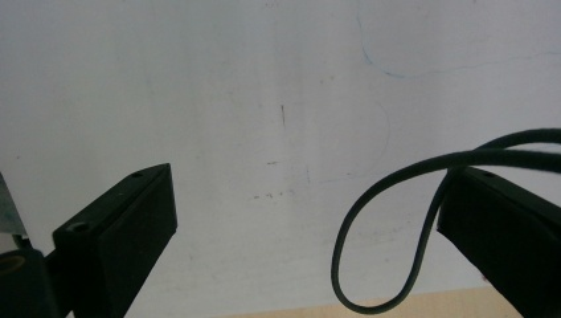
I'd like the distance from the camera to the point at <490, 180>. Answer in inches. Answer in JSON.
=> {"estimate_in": 3.0}
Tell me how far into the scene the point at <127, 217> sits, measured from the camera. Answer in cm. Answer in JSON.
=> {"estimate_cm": 6.8}
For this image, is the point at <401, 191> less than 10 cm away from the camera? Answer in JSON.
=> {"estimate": false}
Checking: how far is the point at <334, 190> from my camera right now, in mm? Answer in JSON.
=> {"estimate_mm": 236}
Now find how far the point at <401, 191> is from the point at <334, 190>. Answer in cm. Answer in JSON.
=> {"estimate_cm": 5.6}
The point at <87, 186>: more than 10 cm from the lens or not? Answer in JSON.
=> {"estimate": true}
